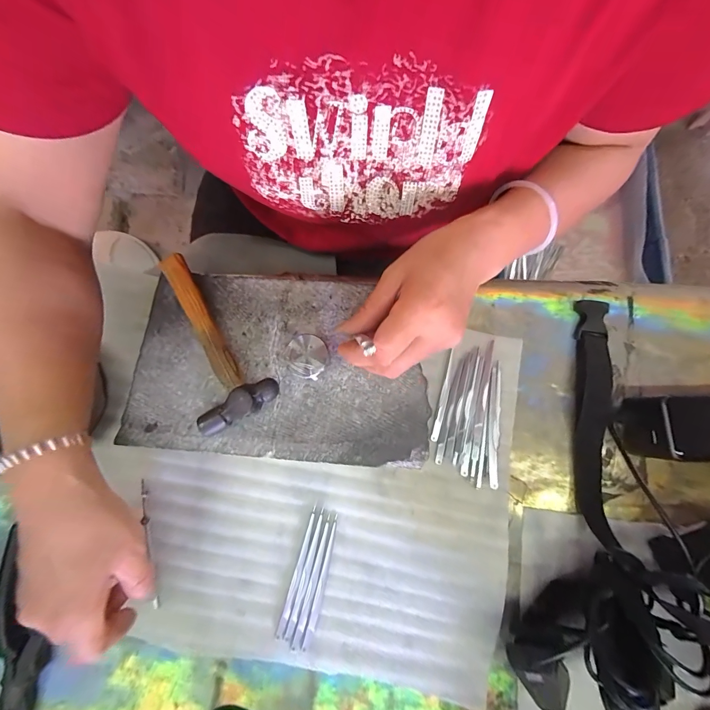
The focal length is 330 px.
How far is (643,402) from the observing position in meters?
0.295

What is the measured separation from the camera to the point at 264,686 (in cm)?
28.0

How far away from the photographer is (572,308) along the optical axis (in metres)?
0.334

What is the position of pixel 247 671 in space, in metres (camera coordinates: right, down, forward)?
(-0.091, 0.268, 0.283)

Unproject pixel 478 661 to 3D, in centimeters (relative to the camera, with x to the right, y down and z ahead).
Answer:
(10.1, 25.0, 27.2)

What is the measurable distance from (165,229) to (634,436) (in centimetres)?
113.9

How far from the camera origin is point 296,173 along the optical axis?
0.788 ft

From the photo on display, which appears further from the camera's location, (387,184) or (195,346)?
(195,346)

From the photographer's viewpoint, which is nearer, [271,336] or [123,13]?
[123,13]

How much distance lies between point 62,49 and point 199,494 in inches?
12.67

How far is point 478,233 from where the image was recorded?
9.34 inches

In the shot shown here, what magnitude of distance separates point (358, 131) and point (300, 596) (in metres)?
0.366

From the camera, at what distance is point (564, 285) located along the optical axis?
0.344 m

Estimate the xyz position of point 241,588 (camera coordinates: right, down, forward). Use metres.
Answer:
(-0.101, 0.207, 0.295)

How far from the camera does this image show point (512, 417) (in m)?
0.318

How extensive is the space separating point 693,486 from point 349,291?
14.48 inches

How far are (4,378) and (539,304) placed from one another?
0.447 meters

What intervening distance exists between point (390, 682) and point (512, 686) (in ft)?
0.330

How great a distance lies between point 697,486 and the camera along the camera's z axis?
31.1cm

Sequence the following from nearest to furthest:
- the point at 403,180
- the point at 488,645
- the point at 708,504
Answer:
the point at 403,180 → the point at 488,645 → the point at 708,504

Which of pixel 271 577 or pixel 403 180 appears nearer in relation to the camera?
pixel 403 180

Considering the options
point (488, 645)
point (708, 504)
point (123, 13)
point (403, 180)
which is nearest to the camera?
point (123, 13)

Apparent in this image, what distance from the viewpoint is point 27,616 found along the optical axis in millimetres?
209
